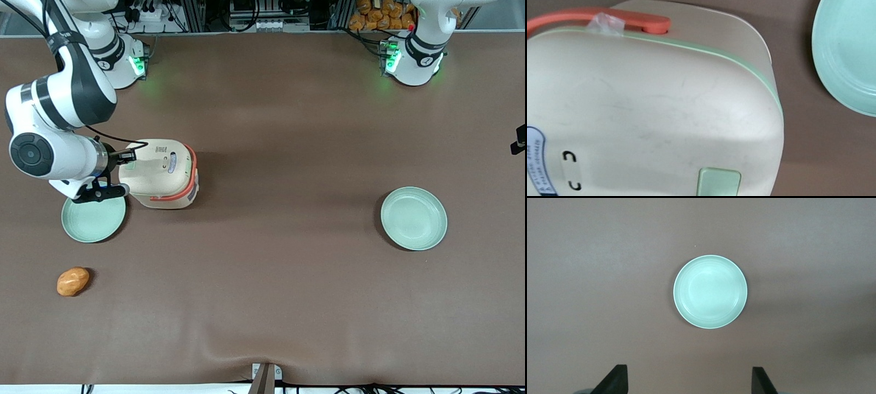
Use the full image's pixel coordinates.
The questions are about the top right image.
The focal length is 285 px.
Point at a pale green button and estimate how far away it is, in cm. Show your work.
Location: (719, 185)
Endpoints: (697, 190), (736, 194)
Size in the image = sqrt((736 - 697)^2 + (194 - 190)^2) = 39 px
Physical size ≈ 2.6 cm
Depth = focal length * physical size / size in the image = 285 * 2.6 / 39 = 19.0 cm
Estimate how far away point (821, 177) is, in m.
0.408
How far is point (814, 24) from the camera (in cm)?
27.9
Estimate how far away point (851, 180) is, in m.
0.409
